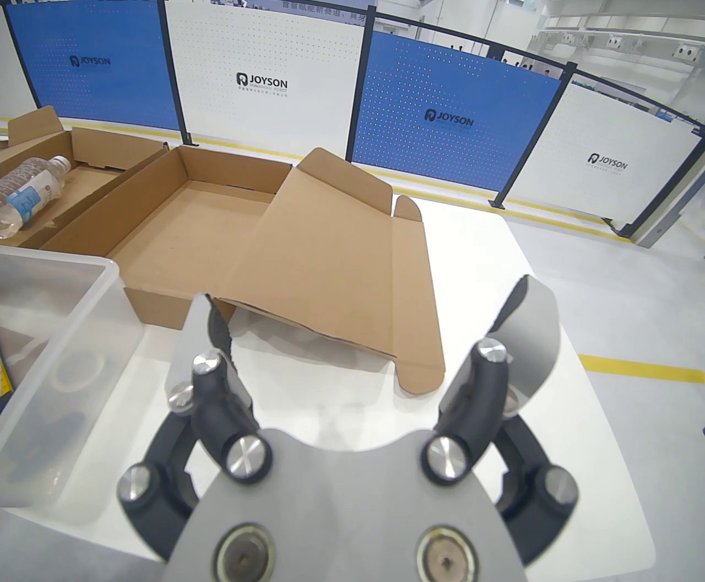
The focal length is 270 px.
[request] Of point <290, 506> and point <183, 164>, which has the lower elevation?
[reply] point <183, 164>
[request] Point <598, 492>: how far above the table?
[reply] 0 millimetres
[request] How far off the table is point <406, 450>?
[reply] 219 millimetres
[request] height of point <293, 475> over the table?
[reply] 215 millimetres
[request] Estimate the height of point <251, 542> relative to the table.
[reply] 216 millimetres
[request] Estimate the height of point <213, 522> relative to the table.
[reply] 214 millimetres
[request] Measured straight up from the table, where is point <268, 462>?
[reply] 215 millimetres
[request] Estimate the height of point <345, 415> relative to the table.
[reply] 0 millimetres
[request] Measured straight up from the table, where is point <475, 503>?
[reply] 222 millimetres
